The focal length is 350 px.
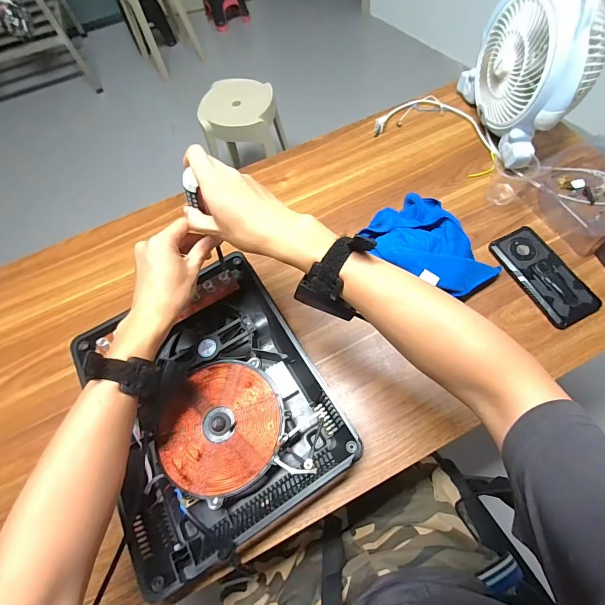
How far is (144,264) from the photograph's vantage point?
1.296 ft

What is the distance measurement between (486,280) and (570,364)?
0.530ft

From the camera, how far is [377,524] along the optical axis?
57.6cm

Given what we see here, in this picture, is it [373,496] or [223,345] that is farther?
[373,496]

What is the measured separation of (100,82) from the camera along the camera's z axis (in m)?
2.146

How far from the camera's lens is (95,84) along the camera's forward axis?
213.7 cm

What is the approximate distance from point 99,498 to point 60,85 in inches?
105.61

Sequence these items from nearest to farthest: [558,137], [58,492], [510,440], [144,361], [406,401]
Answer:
[510,440]
[58,492]
[144,361]
[406,401]
[558,137]

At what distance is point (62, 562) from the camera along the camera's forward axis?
28.1 centimetres

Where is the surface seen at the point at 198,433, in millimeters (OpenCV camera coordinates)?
(-125, 160, 445)

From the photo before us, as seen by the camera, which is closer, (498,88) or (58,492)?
(58,492)

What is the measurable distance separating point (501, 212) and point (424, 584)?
592mm

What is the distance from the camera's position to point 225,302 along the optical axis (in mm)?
544

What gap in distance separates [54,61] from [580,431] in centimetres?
284.4

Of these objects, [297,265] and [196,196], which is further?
[196,196]

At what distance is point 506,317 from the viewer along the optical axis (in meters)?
0.507

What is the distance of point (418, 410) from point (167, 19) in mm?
2766

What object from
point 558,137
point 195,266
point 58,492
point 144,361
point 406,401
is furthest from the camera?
point 558,137

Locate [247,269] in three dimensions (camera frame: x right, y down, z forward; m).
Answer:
(-0.081, -0.051, 0.543)

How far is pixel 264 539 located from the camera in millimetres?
428

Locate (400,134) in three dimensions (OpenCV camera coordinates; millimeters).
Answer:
(203, -342, 697)

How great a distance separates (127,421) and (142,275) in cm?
15.0

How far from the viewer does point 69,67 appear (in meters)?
2.128
